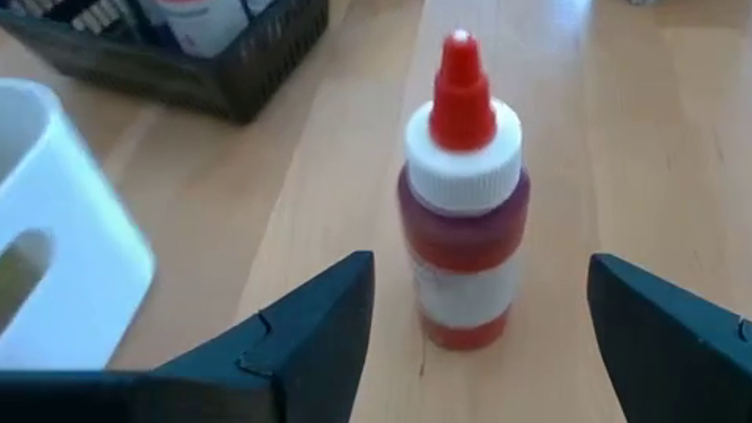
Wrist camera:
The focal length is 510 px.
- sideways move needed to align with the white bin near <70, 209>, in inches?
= 4.8 left
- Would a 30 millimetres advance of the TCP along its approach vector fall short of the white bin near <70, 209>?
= yes
